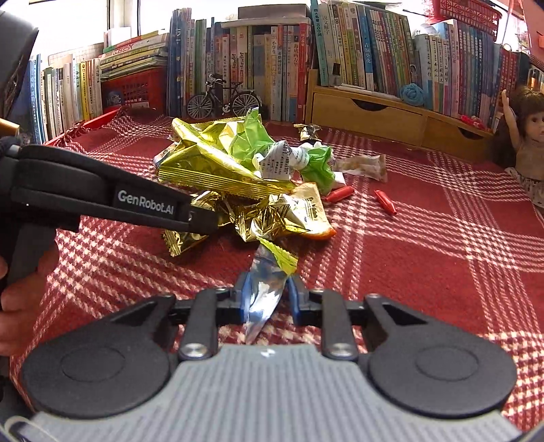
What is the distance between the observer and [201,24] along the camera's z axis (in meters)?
0.46

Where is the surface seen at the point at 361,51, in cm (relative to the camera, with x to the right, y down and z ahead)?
(20.2, -36.1, 44.3)

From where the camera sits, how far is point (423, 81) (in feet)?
1.34

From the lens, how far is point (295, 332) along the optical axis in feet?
0.47

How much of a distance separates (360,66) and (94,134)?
1.959ft

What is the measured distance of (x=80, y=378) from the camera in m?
0.04

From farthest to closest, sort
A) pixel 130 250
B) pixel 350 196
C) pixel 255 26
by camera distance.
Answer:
pixel 255 26 > pixel 350 196 > pixel 130 250

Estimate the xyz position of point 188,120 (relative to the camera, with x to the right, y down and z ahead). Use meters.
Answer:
(-0.187, -0.222, 0.536)

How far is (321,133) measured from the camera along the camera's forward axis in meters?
0.46

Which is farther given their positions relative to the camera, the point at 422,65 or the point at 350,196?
the point at 422,65

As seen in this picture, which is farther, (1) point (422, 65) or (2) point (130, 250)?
(1) point (422, 65)

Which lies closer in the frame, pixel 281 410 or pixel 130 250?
pixel 281 410

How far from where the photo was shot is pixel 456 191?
30.3 centimetres

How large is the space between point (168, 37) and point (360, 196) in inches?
22.67

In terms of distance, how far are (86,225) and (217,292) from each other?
0.21m

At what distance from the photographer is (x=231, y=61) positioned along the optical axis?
0.51 m

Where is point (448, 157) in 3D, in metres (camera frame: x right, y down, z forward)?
(0.339, -0.110, 0.380)

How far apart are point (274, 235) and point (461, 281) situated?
0.575ft

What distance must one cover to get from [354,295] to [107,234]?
22.4 centimetres

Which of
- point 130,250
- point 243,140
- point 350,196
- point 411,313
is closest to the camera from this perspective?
point 411,313

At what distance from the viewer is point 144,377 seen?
0.04 metres

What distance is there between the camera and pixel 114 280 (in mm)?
169

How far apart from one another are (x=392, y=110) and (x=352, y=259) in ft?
1.29
